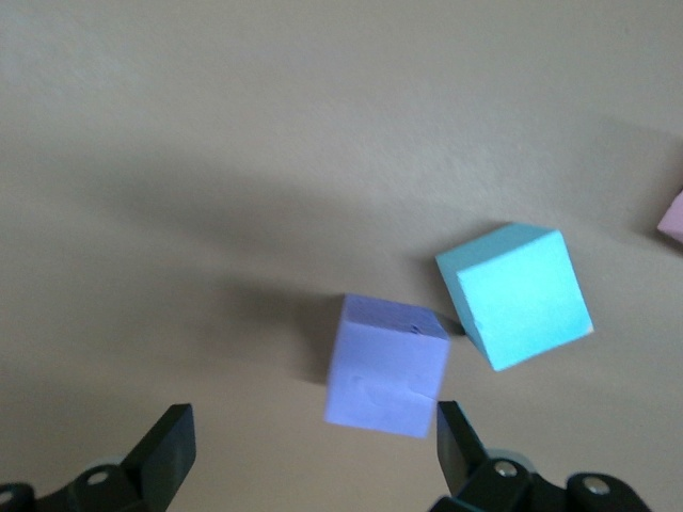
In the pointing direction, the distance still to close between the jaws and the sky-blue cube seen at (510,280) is 5.8 cm.
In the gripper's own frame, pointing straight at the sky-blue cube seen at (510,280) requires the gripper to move up.
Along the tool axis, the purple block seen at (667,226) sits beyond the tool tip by 9.5 cm.
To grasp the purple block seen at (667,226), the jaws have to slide right.
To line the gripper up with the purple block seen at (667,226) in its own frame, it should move 21.1 cm right and 6.8 cm up.
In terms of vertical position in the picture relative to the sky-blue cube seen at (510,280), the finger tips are further down.
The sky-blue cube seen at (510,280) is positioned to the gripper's right.
